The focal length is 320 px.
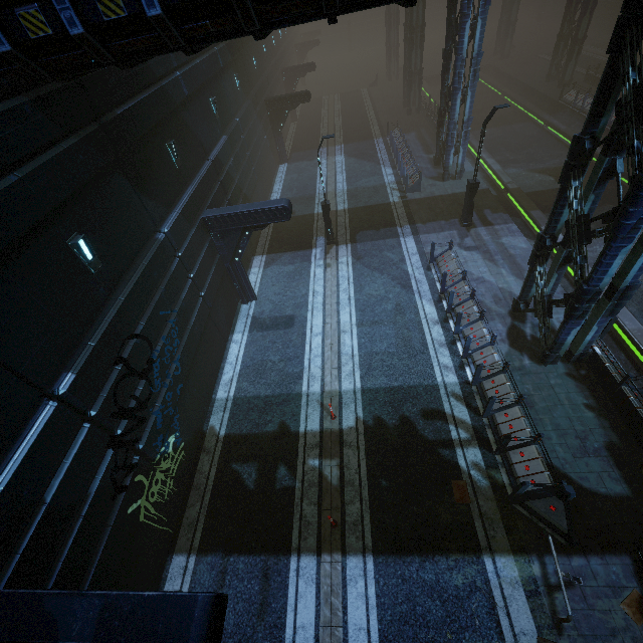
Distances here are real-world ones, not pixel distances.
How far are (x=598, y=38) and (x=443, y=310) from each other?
5206 cm

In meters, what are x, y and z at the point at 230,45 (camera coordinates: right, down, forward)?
(-5.23, -15.87, 18.50)

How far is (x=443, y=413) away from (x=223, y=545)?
7.91 m

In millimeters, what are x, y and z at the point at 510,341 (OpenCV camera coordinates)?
(7303, 756, 12398)

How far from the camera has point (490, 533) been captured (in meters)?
8.49

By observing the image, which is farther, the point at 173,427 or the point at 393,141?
the point at 393,141

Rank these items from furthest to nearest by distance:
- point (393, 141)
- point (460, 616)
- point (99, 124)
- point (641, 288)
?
point (393, 141) → point (641, 288) → point (99, 124) → point (460, 616)

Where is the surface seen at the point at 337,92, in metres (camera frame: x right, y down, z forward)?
(2.07, -30.39, 42.75)

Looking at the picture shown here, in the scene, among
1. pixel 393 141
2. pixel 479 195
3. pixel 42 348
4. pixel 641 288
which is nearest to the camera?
pixel 42 348

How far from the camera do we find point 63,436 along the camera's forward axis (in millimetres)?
6363

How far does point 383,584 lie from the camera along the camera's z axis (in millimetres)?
8156

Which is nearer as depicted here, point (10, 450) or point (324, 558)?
point (10, 450)

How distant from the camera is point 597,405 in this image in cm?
1027

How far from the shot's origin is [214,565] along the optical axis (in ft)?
29.6

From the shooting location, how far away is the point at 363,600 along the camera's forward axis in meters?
8.01

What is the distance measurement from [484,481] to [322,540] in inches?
195

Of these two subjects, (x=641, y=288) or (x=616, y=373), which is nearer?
(x=616, y=373)

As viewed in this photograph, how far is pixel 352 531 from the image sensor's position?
9031mm

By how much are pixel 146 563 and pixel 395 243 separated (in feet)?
54.9

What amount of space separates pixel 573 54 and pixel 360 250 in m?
29.7

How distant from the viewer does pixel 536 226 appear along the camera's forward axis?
18.2m

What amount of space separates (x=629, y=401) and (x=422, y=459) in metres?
6.32

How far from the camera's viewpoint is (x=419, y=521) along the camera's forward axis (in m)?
8.93
